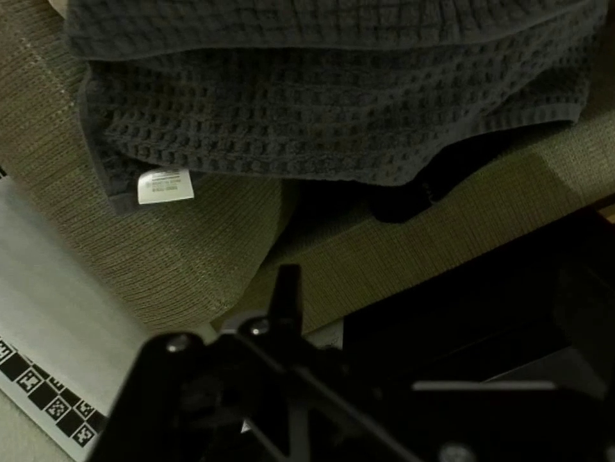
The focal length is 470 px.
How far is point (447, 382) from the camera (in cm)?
44.9
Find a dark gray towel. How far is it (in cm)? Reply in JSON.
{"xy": [311, 122], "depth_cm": 33.4}
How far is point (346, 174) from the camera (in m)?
0.345
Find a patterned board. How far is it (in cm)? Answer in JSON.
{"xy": [23, 269], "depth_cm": 43.2}
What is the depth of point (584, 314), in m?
0.140
